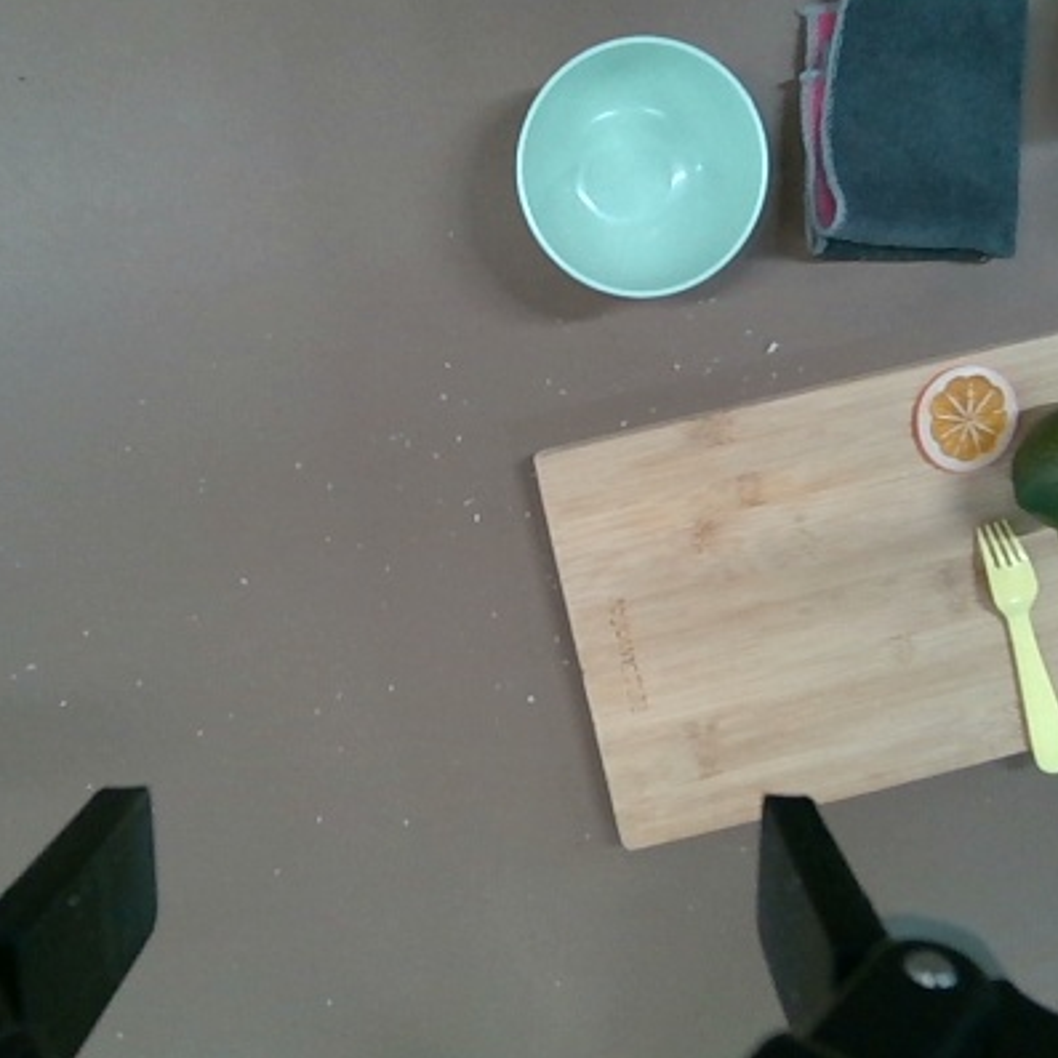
Is the orange slice too wide for the fingers, given they open to 30 millimeters?
Answer: Yes.
Camera directions only: what left/right, up/down and forward/back move takes the orange slice @ (968,406) to the wooden cutting board @ (784,624)? Report lengths in mm. Count right and down and forward as positive.
Answer: (-95, +121, +18)
